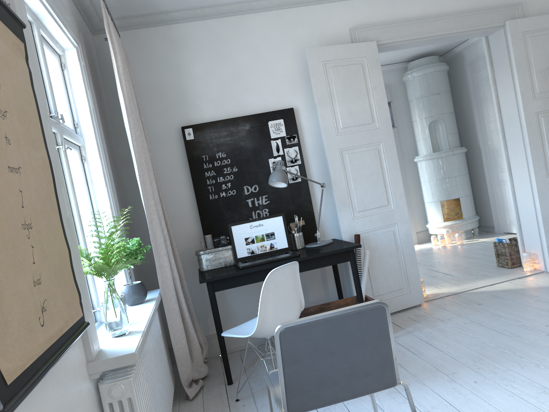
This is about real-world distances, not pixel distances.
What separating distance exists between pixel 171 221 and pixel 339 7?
234cm

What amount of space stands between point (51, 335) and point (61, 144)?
1.32 meters

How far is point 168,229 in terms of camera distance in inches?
141

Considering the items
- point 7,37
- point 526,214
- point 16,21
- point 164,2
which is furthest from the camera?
point 526,214

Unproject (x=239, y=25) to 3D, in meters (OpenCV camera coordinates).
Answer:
(-0.29, -1.58, 3.98)

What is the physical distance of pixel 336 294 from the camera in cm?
415

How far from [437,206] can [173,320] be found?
5.05 m

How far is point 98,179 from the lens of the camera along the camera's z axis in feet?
9.70

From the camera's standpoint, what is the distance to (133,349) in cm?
185

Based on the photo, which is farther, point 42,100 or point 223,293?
point 223,293

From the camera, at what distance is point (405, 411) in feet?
8.07

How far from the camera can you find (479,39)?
656 cm

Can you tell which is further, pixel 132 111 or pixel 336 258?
pixel 336 258

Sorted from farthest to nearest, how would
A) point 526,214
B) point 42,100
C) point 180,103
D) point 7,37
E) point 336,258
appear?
point 526,214 > point 180,103 > point 336,258 > point 42,100 > point 7,37

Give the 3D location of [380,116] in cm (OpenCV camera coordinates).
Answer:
(91, -85, 410)

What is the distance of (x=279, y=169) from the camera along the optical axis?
140 inches

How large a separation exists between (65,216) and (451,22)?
382 centimetres

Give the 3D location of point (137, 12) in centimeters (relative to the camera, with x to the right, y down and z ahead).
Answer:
(-106, -157, 369)

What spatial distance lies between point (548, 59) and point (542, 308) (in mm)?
2333

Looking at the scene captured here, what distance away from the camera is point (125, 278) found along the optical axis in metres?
3.00

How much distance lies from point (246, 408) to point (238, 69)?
264 centimetres

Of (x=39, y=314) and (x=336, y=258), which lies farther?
(x=336, y=258)

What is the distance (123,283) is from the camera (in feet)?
9.81
